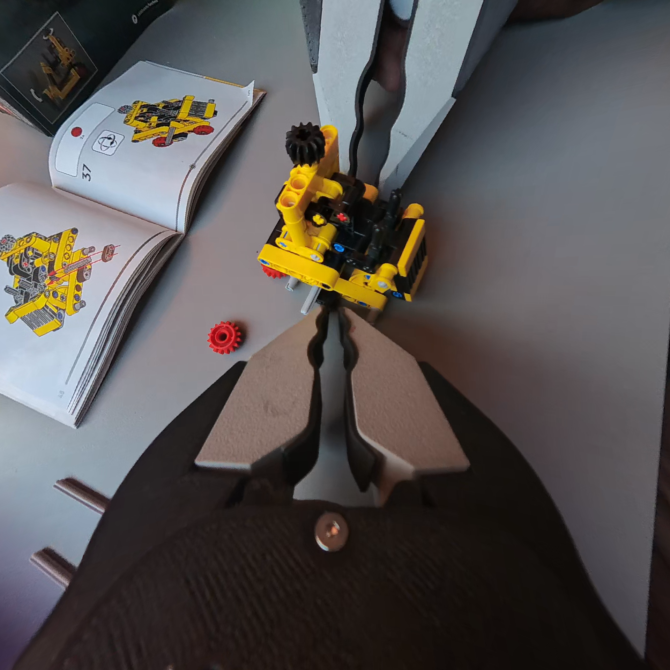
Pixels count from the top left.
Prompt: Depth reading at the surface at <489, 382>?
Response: 0.143 m from the camera.

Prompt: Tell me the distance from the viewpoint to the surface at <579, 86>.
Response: Roughly 0.183 m.

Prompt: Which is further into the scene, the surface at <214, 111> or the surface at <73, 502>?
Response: the surface at <214, 111>

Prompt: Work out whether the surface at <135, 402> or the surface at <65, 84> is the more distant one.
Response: I think the surface at <65, 84>.

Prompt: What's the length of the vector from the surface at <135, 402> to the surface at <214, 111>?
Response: Approximately 0.189 m.

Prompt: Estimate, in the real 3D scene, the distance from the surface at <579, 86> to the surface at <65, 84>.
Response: Close to 0.340 m.

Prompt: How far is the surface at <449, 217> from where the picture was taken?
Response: Roughly 0.166 m from the viewpoint.

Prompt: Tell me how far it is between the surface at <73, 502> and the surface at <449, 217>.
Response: 0.250 m

